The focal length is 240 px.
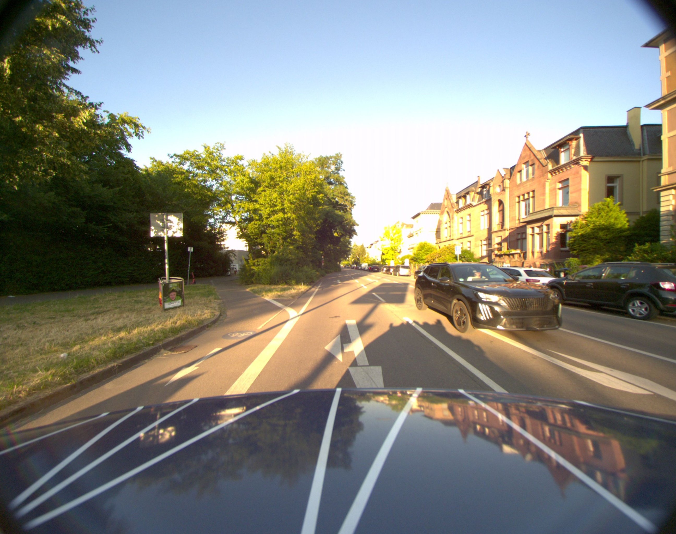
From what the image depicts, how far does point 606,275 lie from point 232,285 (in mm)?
21660

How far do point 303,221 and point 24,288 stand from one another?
16081 millimetres

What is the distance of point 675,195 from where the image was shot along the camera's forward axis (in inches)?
522

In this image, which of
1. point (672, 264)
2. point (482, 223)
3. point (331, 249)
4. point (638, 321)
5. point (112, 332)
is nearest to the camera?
point (112, 332)

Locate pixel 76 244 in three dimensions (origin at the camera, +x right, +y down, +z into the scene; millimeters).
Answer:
(-16154, -1560, 14560)

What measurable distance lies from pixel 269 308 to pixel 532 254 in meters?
24.6

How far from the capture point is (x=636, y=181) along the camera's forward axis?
19.7 metres

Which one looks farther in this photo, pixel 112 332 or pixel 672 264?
pixel 672 264

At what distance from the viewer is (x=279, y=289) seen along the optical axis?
51.3 ft

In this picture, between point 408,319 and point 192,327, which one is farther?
point 408,319

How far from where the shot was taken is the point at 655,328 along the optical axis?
20.3ft

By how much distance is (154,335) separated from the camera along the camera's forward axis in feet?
17.8

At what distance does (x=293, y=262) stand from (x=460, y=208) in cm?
3154

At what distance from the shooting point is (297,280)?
1726cm

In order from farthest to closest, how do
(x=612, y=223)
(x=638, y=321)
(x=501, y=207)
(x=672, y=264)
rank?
1. (x=501, y=207)
2. (x=612, y=223)
3. (x=672, y=264)
4. (x=638, y=321)

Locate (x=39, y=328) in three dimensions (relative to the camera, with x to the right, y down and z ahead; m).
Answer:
(-7.78, 1.52, 6.15)

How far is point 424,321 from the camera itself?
6.88m

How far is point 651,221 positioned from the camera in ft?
54.1

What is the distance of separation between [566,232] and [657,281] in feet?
58.5

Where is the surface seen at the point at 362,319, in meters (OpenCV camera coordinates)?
(0.73, 1.53, 7.36)

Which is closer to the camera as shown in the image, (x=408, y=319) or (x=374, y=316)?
(x=408, y=319)

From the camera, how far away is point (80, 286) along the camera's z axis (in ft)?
48.8

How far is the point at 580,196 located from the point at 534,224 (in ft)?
11.7
